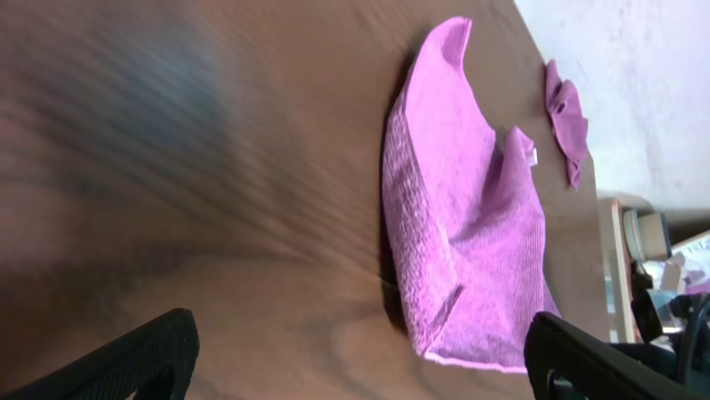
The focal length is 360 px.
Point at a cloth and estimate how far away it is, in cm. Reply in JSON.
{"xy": [570, 123], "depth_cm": 71.3}
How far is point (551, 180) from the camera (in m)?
0.618
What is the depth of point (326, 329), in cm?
20.6
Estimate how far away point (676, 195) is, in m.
1.168
